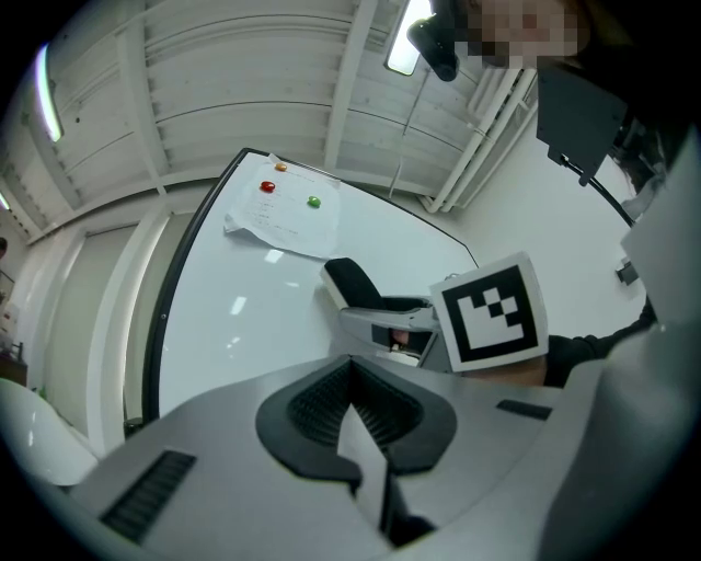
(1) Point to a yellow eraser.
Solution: not in this picture
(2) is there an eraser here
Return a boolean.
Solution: true
